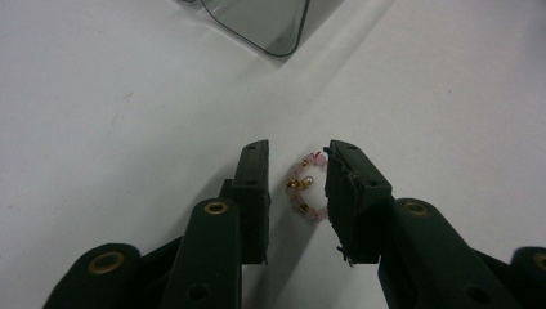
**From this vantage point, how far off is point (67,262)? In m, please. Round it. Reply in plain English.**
Depth: 0.10 m.

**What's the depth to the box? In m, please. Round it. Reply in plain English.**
The depth is 0.13 m.

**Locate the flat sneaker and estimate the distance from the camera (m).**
No flat sneaker in view, so I can't say.

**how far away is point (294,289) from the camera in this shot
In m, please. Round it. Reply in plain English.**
Close to 0.11 m.

